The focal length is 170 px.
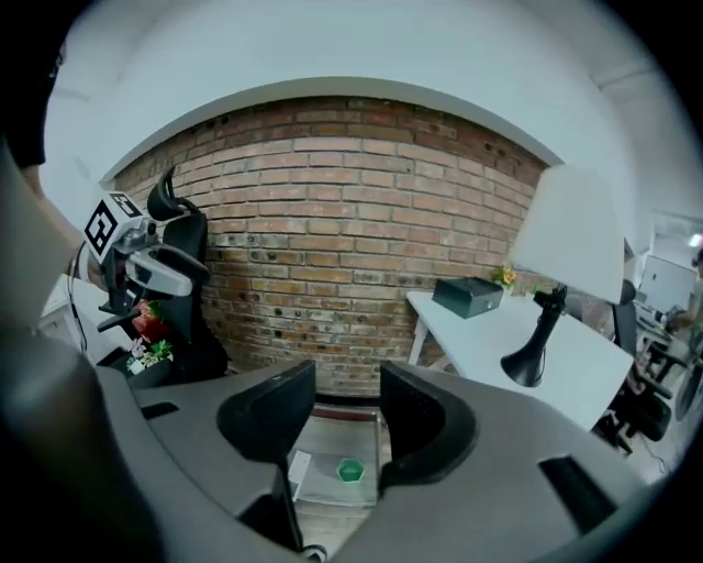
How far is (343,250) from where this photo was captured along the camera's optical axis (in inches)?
23.17

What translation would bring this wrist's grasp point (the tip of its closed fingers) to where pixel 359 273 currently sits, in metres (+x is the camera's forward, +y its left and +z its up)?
(0.507, -0.043, 0.080)

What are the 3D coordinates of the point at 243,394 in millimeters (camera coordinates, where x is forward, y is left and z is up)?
(50, 41, -43)

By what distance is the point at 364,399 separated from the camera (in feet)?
2.734

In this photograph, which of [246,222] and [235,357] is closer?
[246,222]

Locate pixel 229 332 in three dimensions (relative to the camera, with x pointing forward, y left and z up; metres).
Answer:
(0.720, 0.618, -0.267)

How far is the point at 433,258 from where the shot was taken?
1.939 ft

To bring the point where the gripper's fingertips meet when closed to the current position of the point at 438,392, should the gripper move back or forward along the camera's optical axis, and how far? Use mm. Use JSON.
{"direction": "back", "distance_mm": 44}

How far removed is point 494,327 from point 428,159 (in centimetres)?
58.7

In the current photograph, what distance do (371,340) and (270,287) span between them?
48.4 centimetres

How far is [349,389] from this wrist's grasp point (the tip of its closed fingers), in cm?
89.9

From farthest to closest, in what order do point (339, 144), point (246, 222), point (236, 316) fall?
point (236, 316), point (246, 222), point (339, 144)

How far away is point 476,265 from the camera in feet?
1.947

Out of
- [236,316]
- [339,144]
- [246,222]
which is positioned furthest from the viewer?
[236,316]

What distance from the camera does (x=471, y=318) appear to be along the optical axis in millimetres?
429

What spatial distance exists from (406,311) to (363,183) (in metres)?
0.518

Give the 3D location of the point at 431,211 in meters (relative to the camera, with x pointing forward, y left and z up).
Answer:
(0.541, -0.293, 0.248)

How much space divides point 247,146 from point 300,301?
650 millimetres

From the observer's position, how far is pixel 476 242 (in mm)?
565

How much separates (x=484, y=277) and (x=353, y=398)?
3.018 feet

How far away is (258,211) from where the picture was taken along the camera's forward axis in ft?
1.801

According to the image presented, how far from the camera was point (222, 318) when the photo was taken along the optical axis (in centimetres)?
69.6

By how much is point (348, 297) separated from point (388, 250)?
23.4 centimetres

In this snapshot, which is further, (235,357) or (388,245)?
(235,357)

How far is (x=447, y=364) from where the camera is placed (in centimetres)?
43.8

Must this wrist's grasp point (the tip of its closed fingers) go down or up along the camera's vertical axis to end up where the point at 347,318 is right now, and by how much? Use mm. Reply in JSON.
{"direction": "down", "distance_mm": 103}

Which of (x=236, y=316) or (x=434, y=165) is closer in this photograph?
(x=434, y=165)
